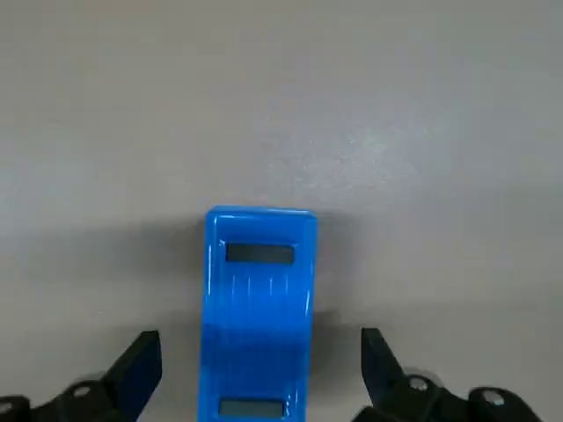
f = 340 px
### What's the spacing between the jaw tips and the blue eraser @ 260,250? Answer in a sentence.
The blue eraser @ 260,250 is located 3.9 centimetres from the end effector's fingertips.

